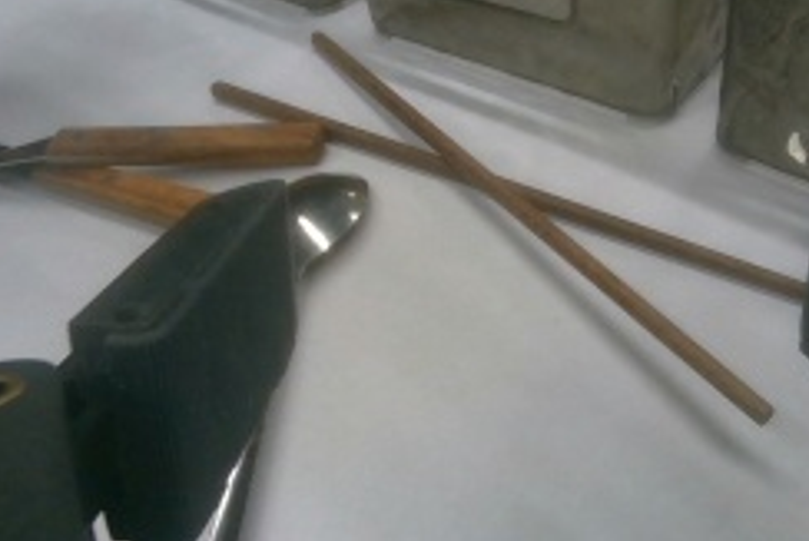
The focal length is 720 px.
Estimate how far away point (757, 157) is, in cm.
22.8
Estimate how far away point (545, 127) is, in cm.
26.1
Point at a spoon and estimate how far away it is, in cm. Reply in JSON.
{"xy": [326, 194], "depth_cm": 24.4}
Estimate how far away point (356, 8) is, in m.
0.351
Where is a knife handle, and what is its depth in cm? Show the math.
Location: (233, 144)
Endpoints: (51, 144), (323, 144)
Size in the image = 323 - 51 = 272 px
True size ~ 9.8 cm
Depth = focal length * true size / size in the image = 720 * 9.8 / 272 = 25.9 cm
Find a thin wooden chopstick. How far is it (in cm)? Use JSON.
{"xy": [247, 101], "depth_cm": 29.2}
